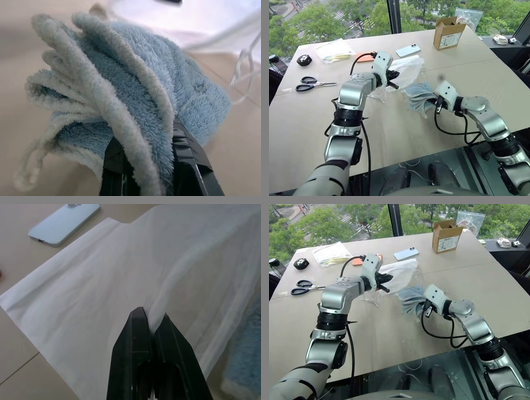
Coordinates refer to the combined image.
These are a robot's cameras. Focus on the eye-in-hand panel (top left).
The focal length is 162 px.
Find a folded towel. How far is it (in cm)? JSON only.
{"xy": [123, 82], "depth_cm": 6.0}
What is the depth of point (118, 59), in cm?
6.2
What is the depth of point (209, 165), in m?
0.06
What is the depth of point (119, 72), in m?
0.06
